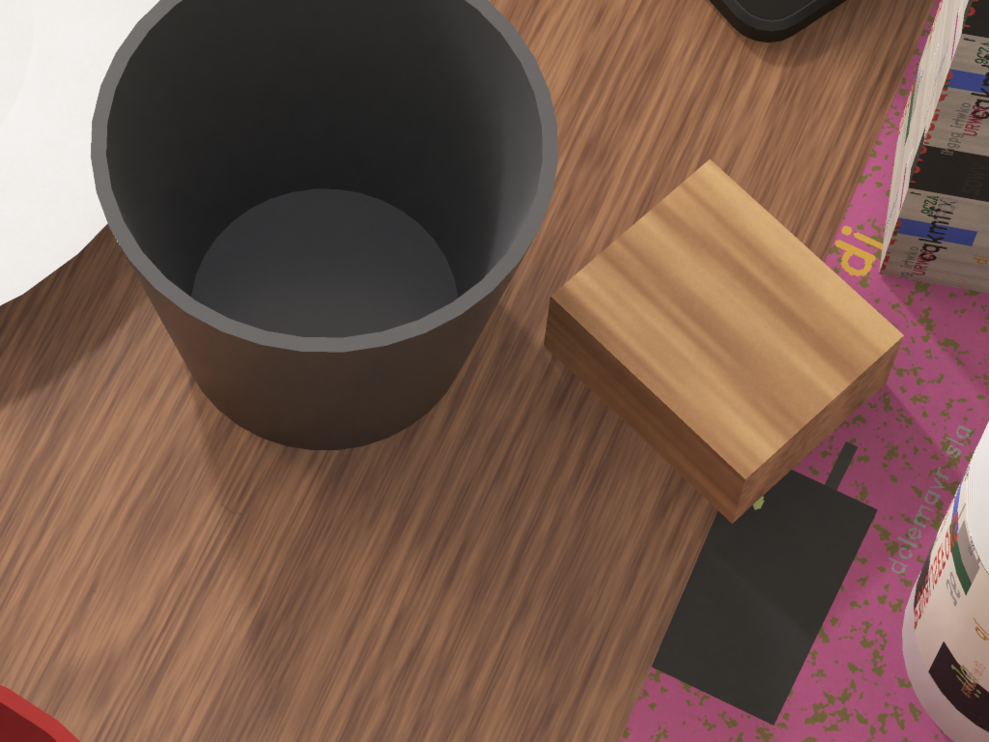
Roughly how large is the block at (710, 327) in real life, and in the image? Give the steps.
Real span ≈ 6.0 cm
Edge pixels: (617, 239), (825, 437)
Span in the image = √((825 - 617)² + (437 - 239)²) = 287 px
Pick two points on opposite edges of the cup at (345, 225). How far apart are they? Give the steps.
Real span ≈ 8.2 cm
Edge pixels: (108, 225), (540, 225)
Span in the image = 540 - 108 = 432 px
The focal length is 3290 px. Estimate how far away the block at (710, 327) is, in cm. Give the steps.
Distance = focal length · real span / span in the image = 3290 · 6.0 / 287 = 68.8 cm
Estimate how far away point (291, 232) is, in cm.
70.7
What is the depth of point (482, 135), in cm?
66.9
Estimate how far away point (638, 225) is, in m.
0.689
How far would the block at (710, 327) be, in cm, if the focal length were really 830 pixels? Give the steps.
Distance = focal length · real span / span in the image = 830 · 6.0 / 287 = 17.4 cm
